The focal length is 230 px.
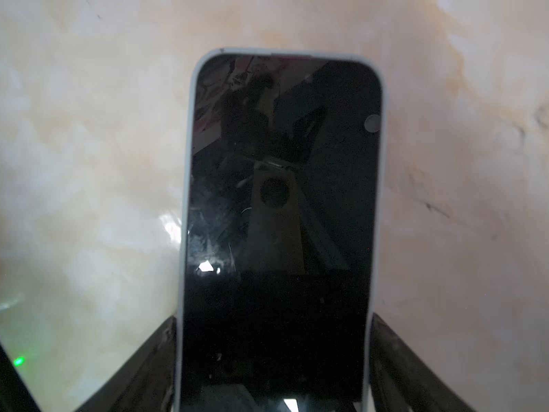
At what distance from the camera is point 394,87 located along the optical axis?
0.093 m

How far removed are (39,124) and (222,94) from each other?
0.251 ft

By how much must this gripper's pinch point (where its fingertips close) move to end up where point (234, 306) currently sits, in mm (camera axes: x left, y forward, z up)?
(13, -11, 12)

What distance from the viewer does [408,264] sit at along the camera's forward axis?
9.7 centimetres

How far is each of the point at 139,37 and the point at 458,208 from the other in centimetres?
14.6

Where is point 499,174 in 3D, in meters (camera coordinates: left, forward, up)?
(-0.093, 0.096, 0.012)

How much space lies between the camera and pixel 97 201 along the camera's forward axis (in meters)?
0.092

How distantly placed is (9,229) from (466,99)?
19.3 cm

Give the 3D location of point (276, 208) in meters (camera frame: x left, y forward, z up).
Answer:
(-0.001, 0.085, -0.001)

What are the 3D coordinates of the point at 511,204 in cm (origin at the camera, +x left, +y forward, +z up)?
(-9.8, 9.7, 0.1)

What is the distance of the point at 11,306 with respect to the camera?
0.094 m

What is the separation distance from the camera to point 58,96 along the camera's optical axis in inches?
3.54

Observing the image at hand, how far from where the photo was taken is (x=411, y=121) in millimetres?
94

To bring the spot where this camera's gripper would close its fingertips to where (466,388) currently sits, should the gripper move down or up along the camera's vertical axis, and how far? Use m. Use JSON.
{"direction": "down", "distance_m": 0.024}

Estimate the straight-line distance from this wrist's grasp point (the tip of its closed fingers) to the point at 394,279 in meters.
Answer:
0.055

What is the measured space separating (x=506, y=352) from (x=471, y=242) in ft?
0.148

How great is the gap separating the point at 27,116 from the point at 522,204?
0.673 feet

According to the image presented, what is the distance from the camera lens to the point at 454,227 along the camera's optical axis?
0.097m

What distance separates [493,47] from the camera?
0.307ft

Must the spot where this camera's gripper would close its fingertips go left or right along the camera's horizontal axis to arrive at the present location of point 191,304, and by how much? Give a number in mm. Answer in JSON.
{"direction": "left", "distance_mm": 28}

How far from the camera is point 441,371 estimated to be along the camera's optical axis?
99 mm

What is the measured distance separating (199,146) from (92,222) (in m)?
0.054
